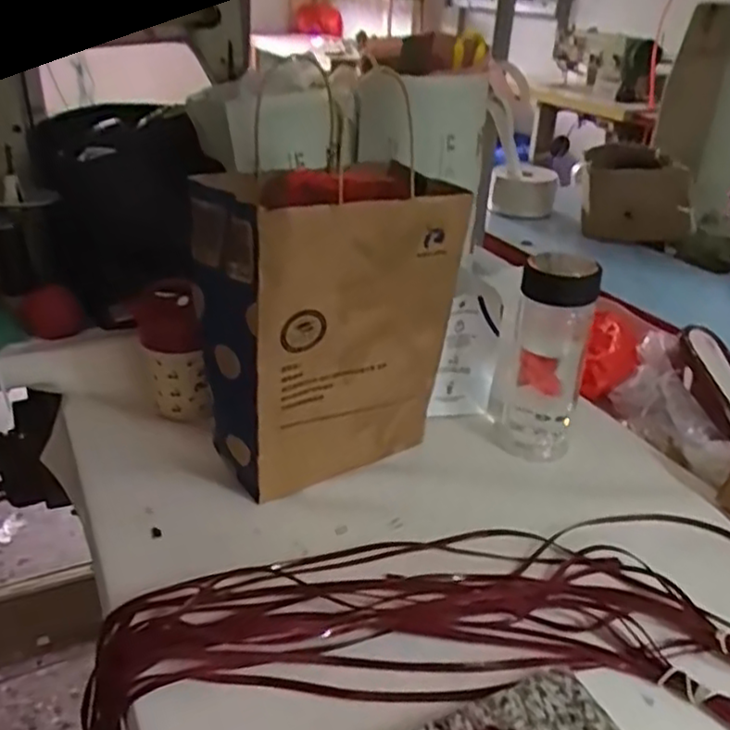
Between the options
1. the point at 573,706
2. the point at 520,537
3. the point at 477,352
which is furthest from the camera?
the point at 477,352

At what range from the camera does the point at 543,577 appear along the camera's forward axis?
2.072 feet

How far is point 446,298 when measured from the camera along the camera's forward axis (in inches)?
28.44

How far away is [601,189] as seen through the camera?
134.5cm

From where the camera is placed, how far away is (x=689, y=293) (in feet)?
4.030

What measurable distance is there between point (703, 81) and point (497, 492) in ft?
3.022

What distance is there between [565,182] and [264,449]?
3.610 feet

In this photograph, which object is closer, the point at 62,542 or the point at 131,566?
the point at 131,566

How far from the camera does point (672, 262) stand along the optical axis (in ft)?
4.314

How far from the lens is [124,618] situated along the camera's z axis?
22.91 inches

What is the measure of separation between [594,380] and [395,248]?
0.431m

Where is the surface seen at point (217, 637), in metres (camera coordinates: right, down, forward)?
(-0.114, 0.210, 0.543)

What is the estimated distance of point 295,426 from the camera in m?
0.693

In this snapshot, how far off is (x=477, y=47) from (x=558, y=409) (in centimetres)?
54.9

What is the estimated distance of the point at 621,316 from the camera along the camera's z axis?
3.394ft

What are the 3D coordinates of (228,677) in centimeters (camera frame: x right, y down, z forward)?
(-10.3, 23.5, 53.1)

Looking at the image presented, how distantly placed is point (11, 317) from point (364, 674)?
0.740 m

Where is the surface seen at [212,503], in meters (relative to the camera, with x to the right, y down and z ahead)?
(-0.150, 0.136, 0.694)

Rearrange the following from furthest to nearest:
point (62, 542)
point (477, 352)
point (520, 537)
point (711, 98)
point (62, 542) > point (711, 98) > point (477, 352) > point (520, 537)

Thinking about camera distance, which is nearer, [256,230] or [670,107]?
[256,230]

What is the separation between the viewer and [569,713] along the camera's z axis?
0.494 m

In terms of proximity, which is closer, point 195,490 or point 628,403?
point 195,490

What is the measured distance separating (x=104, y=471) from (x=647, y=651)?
1.835 feet
